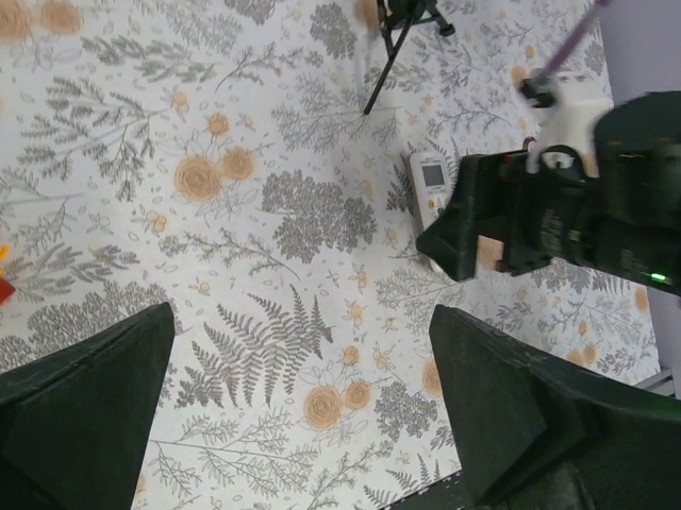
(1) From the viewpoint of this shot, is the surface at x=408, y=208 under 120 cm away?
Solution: Yes
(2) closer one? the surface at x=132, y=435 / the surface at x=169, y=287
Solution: surface at x=132, y=435
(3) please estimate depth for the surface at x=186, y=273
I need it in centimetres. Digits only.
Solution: 37.2
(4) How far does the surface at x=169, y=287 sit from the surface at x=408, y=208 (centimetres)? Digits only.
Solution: 27.3
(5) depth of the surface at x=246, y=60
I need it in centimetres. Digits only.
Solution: 42.6
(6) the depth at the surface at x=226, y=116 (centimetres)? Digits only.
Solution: 40.8
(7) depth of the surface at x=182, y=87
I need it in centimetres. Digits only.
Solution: 38.8
